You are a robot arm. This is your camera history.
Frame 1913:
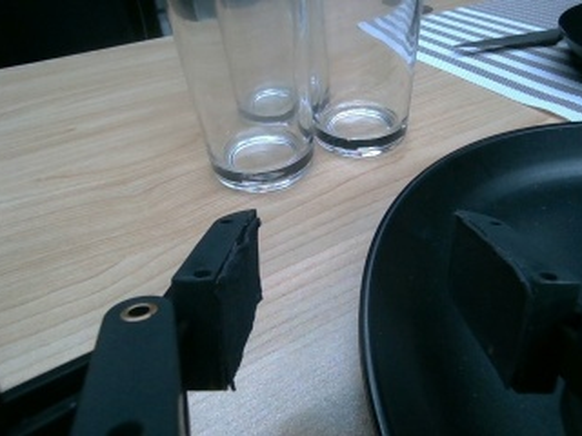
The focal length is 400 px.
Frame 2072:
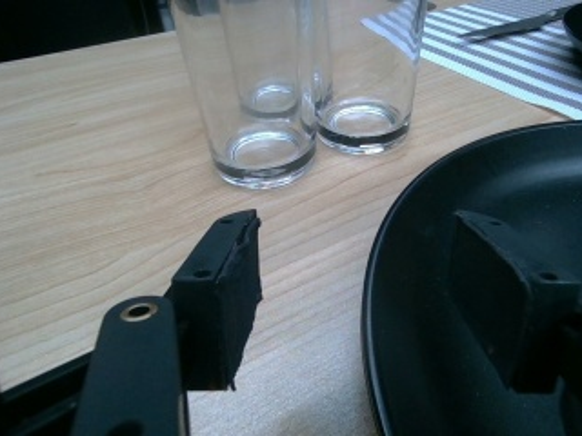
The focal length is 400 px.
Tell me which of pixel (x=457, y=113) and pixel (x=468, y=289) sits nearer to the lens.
pixel (x=468, y=289)
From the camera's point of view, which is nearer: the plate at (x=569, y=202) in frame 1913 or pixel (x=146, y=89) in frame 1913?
plate at (x=569, y=202) in frame 1913
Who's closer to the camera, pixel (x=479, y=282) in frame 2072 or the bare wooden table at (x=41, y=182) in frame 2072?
pixel (x=479, y=282) in frame 2072
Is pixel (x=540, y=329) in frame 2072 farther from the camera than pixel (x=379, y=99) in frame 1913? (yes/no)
no
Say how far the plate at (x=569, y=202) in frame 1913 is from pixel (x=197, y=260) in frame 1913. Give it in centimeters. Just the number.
15.8
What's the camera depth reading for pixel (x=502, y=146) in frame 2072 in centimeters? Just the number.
15.7
